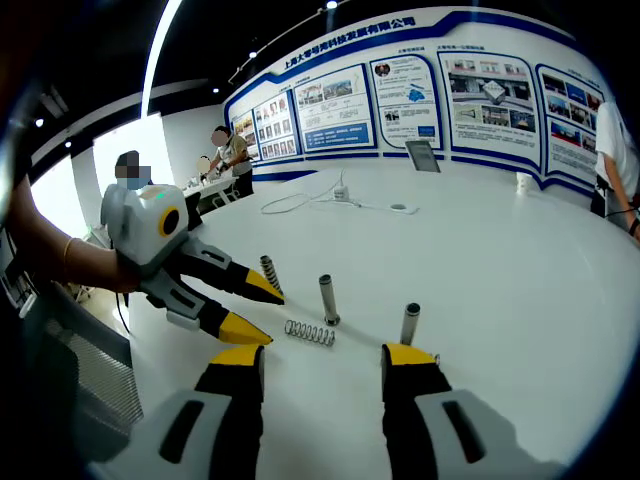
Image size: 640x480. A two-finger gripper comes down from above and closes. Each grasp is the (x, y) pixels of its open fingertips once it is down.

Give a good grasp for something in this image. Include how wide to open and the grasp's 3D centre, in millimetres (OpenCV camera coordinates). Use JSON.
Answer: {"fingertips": [[321, 312], [335, 293]], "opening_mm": 30, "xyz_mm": [5, 54, 200]}

